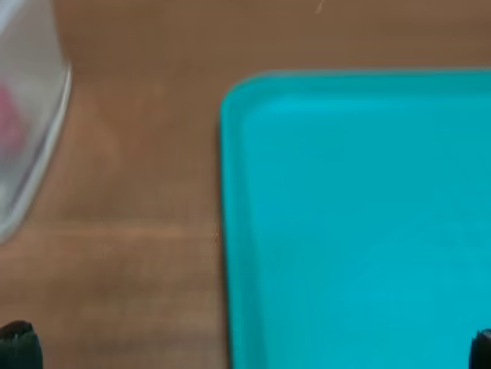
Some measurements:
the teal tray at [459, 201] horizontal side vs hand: right
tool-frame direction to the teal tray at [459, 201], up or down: down
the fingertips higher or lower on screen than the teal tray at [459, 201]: lower
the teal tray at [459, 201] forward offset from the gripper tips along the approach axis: 179 mm
